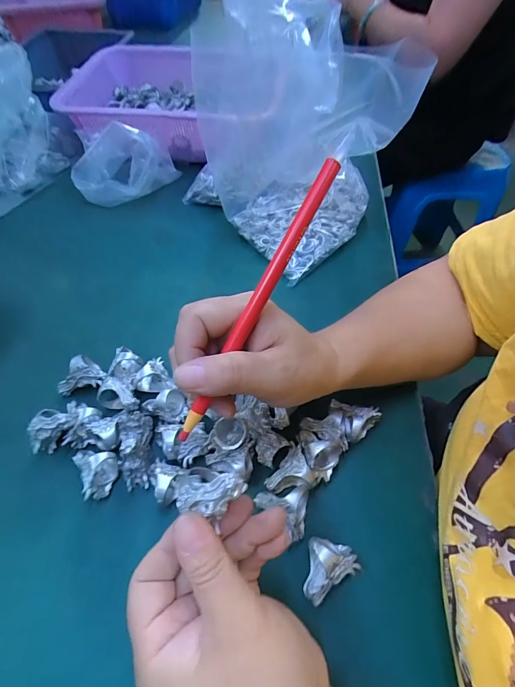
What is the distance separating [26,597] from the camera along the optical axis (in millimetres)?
231

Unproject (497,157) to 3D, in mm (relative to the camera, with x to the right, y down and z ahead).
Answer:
(562, -436, 839)

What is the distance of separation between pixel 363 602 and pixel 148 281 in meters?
0.352

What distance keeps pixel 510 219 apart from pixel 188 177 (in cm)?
40.0

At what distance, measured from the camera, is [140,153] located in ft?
1.452

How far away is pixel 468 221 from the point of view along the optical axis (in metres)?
1.242

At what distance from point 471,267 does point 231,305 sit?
0.197m

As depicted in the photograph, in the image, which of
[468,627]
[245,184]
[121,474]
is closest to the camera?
[468,627]

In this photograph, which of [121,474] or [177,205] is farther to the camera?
[177,205]

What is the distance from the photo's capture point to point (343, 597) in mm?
235

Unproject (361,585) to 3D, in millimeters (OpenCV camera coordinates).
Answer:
(69, 161, 239)

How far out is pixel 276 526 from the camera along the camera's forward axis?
0.184m

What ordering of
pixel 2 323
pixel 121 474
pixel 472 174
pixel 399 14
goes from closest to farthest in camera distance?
1. pixel 121 474
2. pixel 2 323
3. pixel 399 14
4. pixel 472 174

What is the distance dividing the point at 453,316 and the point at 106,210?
429 mm

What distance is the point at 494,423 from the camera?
21.3cm

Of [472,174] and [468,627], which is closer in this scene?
[468,627]

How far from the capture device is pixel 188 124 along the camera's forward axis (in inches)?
17.53

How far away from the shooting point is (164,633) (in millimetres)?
158

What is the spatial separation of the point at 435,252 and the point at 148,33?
1054 mm

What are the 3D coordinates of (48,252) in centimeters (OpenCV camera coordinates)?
(-25.5, -11.1, 43.6)

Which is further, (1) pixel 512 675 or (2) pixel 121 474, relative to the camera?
(2) pixel 121 474

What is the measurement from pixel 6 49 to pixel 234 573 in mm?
654

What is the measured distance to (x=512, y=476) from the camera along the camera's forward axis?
0.197 m
